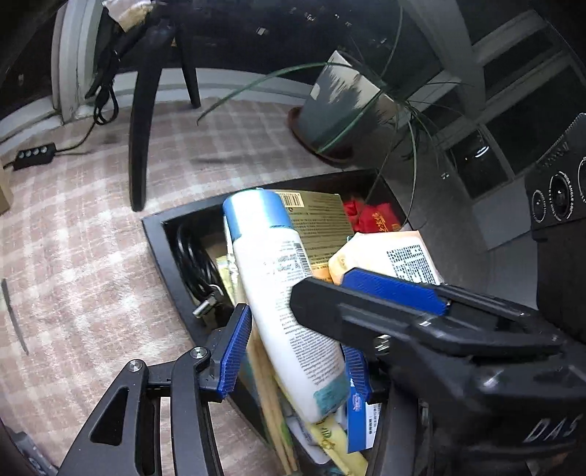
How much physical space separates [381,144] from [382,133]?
3.23 inches

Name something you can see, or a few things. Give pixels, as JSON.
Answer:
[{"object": "flat gold printed carton", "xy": [314, 227]}, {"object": "pale blue cap", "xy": [259, 214]}, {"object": "black open-topped box", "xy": [154, 234]}]

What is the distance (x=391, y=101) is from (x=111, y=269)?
0.980 feet

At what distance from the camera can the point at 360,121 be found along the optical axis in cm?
23.6

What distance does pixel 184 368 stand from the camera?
0.208 feet

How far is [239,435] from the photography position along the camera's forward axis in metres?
0.12

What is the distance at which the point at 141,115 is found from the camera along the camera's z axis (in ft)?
0.33

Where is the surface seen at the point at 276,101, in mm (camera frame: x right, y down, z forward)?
(-24, -220, 289)

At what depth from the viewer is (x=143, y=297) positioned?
0.12 m

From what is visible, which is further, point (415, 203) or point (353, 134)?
point (415, 203)

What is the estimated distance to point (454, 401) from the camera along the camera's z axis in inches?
1.29

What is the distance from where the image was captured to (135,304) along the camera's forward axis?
118 millimetres

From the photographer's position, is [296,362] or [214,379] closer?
[214,379]

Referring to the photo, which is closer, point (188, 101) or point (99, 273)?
point (99, 273)

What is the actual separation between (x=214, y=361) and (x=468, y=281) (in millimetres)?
637

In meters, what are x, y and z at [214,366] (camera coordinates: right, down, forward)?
(-0.028, 0.042, 0.069)

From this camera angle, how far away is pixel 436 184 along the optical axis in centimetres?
58.7

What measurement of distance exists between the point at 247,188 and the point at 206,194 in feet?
0.14
